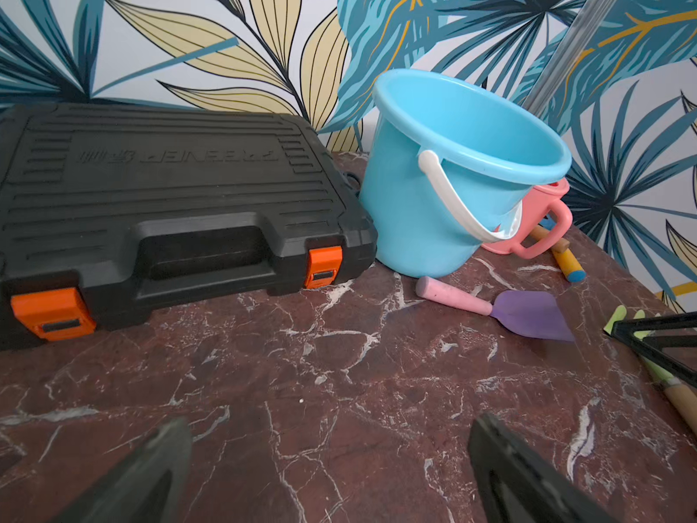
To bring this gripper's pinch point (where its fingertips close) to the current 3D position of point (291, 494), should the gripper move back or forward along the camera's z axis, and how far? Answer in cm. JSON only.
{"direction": "forward", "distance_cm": 12.7}

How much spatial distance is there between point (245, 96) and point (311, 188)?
0.839 ft

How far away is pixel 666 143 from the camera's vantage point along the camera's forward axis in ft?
1.84

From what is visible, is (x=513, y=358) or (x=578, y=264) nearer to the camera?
(x=513, y=358)

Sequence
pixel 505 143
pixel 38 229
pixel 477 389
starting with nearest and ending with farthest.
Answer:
pixel 38 229 < pixel 477 389 < pixel 505 143

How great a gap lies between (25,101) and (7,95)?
0.02 meters

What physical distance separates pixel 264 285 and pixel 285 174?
132 millimetres

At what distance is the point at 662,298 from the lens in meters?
0.59

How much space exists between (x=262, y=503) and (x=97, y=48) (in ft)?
1.73

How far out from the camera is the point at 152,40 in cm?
38.0

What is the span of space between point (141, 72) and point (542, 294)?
0.64 metres

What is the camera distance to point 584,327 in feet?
1.45

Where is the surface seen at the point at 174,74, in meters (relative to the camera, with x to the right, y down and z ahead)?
(-0.259, -0.259, 0.415)

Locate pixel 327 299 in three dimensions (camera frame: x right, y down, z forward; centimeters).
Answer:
(-2.6, 4.2, 34.6)

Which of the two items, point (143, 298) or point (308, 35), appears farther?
point (308, 35)

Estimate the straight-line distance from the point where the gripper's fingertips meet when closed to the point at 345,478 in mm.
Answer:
184

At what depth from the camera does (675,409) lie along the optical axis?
15.24 inches

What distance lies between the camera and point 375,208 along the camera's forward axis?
0.36 metres

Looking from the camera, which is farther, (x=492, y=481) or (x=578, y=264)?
(x=578, y=264)

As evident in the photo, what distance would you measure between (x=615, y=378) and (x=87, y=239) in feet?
1.94

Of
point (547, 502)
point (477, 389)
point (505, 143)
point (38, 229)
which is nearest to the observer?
point (547, 502)

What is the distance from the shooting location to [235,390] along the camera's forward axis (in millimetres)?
255

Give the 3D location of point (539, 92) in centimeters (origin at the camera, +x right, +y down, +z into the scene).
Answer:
(44.3, -37.0, 71.3)

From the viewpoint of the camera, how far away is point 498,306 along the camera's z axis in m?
0.41

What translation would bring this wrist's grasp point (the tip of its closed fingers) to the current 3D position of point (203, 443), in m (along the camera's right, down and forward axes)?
(-0.109, 0.085, 0.129)

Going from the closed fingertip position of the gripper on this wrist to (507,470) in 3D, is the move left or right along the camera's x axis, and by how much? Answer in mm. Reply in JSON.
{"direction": "right", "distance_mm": 47}

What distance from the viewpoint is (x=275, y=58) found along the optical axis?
0.46 meters
